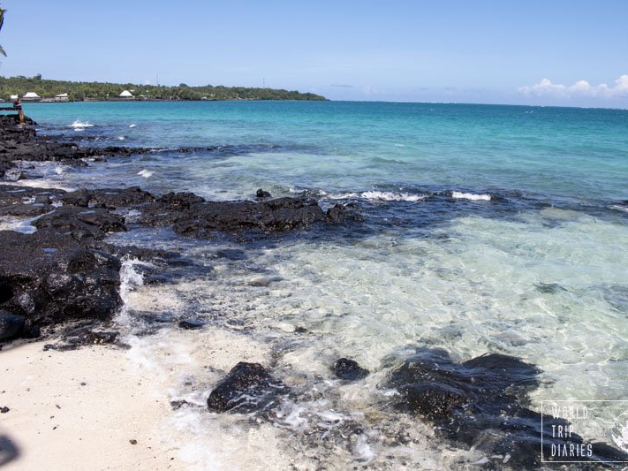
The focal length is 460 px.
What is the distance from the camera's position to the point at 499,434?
198 inches

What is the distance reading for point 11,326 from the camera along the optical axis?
6734mm

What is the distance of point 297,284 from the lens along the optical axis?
919 cm

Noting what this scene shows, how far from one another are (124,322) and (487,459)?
5.53m

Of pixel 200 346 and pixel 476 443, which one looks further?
pixel 200 346

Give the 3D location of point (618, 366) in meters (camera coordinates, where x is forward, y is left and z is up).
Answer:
(6.50, -4.35, -1.87)

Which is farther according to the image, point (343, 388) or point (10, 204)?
point (10, 204)

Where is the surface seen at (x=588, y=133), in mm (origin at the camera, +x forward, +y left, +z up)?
(48882, -29451, 10890)

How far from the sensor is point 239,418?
5171mm

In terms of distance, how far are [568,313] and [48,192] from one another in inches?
639

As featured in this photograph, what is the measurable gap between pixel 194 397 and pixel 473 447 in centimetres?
318

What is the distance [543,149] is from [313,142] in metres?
17.0

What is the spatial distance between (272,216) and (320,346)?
6680 mm

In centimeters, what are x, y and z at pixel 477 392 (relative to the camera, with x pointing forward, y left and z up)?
(575, -204, -197)

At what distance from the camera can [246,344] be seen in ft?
22.4

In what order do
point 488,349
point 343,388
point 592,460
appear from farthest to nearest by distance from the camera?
point 488,349
point 343,388
point 592,460

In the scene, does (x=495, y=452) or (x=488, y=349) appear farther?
(x=488, y=349)

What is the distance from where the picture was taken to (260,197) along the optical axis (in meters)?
16.2

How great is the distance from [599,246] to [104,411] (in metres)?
11.5

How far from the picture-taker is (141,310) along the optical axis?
7843 mm

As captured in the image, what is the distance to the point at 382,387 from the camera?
19.1ft

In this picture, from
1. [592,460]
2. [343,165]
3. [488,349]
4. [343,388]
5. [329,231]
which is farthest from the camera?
[343,165]

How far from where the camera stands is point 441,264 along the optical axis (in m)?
10.3
